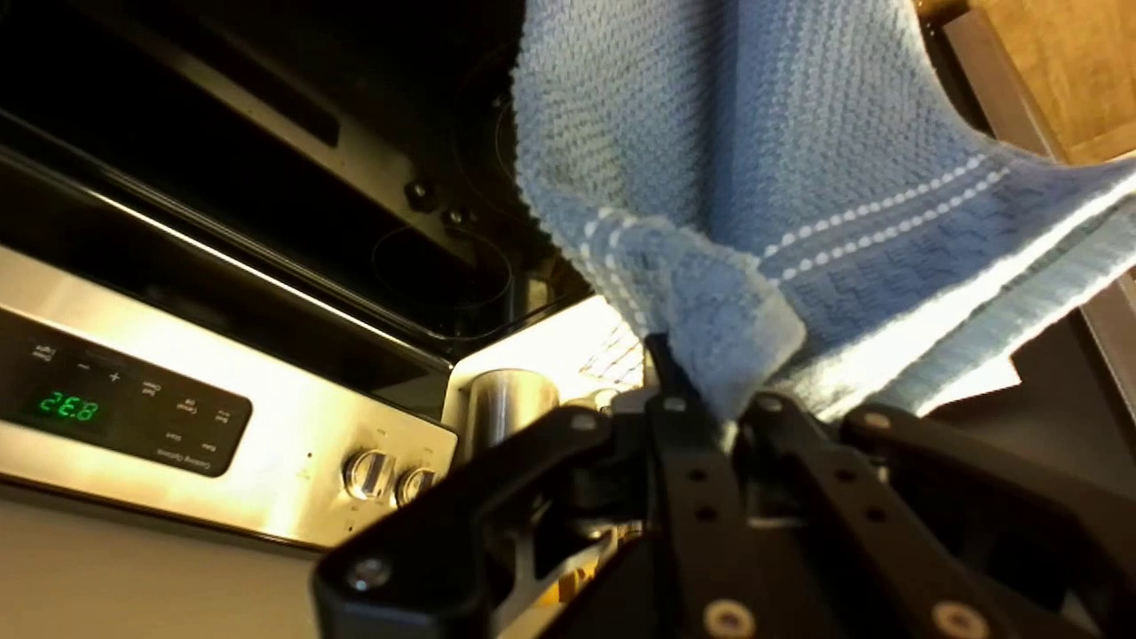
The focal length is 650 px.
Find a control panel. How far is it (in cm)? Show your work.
Pixel: (134, 400)
Edges: (95, 445), (128, 355)
Apparent size = √((128 − 95)² + (445 − 355)²) = 96 px
Physical size ≈ 7.5 cm
Depth = focal length × physical size / apparent size = 650 × 7.5 / 96 = 50.8 cm
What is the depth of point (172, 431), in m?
0.560
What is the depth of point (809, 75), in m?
0.170
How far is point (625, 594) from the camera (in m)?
0.085
